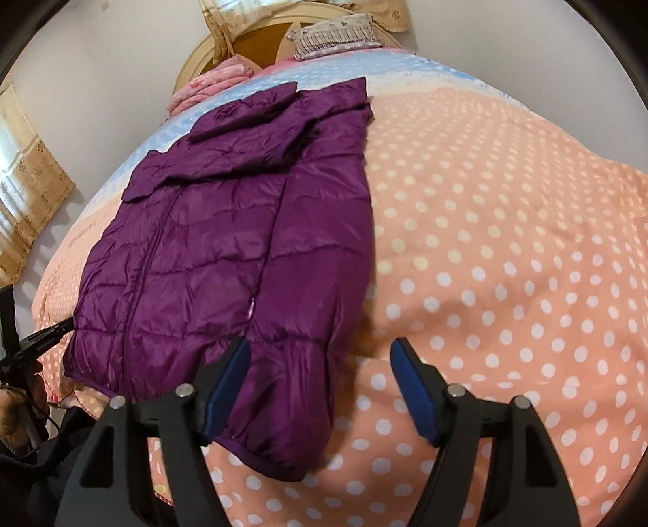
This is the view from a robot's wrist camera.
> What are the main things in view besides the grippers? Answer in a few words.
Bed, purple quilted garment, cushion, folded pink fabric, curtains
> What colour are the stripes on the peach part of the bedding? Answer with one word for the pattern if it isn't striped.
Dotted
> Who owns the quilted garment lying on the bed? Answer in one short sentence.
I can't tell who owns it from the photo.
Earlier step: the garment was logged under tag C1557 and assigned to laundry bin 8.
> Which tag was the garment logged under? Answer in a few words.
Tag C1557
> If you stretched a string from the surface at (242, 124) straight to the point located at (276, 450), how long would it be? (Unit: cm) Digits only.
39.6
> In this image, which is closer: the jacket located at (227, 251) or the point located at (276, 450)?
point located at (276, 450)
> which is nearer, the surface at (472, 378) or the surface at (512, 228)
surface at (472, 378)
